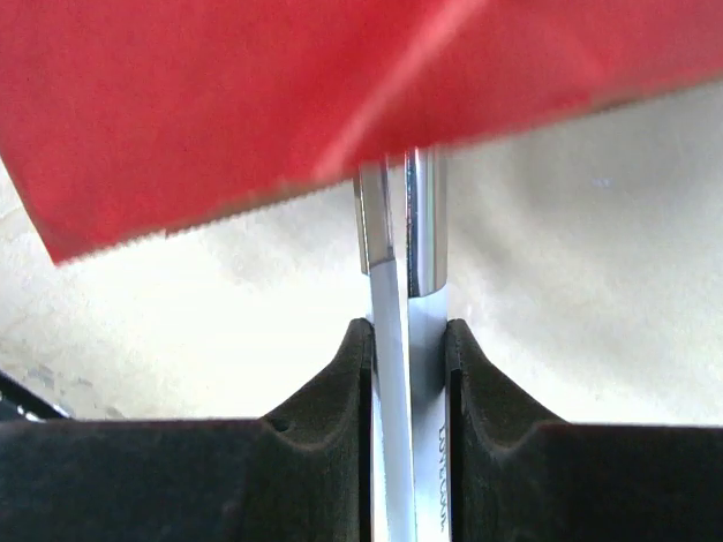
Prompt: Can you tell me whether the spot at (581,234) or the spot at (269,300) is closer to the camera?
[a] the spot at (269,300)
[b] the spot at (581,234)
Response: [b] the spot at (581,234)

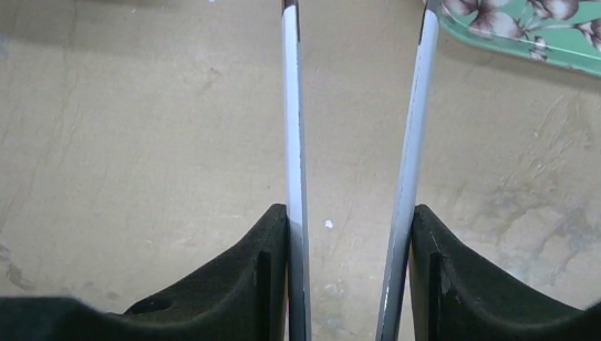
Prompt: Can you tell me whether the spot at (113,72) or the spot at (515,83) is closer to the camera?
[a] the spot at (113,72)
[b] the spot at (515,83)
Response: [b] the spot at (515,83)

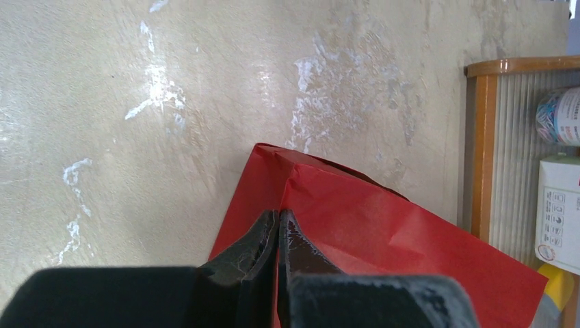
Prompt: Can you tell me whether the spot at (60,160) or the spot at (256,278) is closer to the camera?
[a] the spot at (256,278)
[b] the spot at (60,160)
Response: [a] the spot at (256,278)

